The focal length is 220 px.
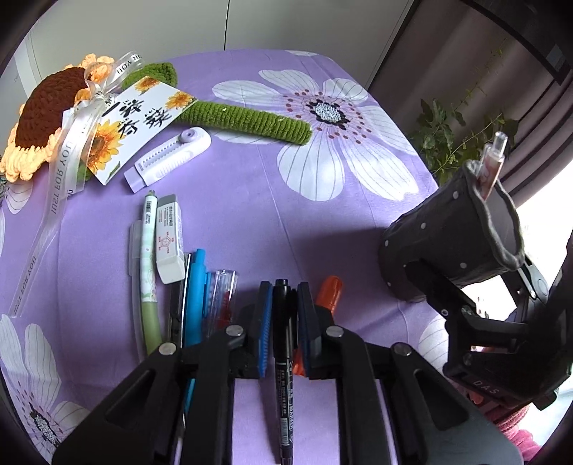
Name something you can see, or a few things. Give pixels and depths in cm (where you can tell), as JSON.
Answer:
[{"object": "translucent satin ribbon", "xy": [68, 150]}, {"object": "black marker", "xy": [283, 322], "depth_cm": 11.3}, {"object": "orange pen", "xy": [331, 290], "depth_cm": 13.4}, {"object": "sunflower", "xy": [47, 107]}, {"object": "smooth purple cloth", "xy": [251, 222], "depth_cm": 15.4}, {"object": "paper card", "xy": [133, 125], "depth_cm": 13.5}]

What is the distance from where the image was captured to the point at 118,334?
10.1cm

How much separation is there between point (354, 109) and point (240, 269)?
0.24 m

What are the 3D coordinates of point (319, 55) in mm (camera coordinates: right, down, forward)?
(60, -340, 314)

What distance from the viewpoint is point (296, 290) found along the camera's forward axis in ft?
0.40

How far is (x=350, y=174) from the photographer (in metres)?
0.19

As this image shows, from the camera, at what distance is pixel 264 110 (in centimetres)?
20.8

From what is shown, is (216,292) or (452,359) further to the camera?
(216,292)

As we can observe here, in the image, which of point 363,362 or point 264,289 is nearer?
point 363,362

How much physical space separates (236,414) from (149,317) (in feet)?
0.26

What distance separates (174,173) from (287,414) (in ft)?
0.63

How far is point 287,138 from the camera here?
0.606 ft

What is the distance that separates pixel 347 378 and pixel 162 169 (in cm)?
17.4

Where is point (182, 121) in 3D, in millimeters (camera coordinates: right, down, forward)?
(-96, -103, 166)

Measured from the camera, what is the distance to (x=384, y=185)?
0.20m

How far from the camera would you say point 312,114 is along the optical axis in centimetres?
22.0

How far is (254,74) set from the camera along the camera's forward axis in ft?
0.79
